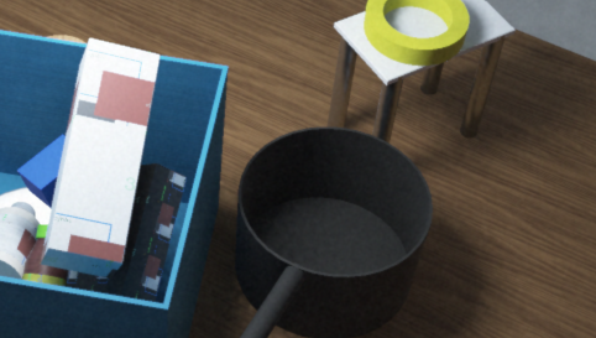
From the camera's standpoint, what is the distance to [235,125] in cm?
152.7

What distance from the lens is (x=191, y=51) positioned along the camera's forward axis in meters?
1.604

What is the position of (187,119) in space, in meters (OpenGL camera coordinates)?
(-0.115, 0.052, -1.336)

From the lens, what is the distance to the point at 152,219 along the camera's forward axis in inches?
47.17

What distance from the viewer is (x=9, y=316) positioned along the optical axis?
1120 millimetres

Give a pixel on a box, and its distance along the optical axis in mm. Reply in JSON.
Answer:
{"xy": [100, 160], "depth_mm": 1142}

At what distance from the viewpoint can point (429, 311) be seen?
4.507ft

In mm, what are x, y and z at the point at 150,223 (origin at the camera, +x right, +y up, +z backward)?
(-138, -51, -1196)

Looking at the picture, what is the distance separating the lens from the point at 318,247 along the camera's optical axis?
1412mm

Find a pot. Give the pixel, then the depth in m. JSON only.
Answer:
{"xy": [328, 228], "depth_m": 1.431}

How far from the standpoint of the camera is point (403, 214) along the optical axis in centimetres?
140.5

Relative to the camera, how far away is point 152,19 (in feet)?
5.369
